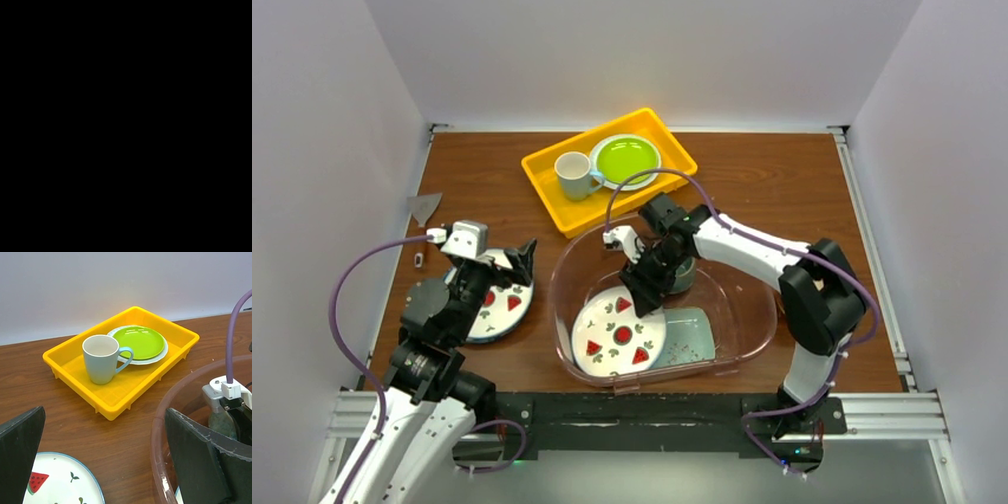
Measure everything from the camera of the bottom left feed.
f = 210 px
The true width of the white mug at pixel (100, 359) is 0.10 metres.
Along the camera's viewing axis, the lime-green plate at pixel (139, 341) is 0.60 metres out.
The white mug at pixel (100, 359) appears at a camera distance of 0.45 metres.
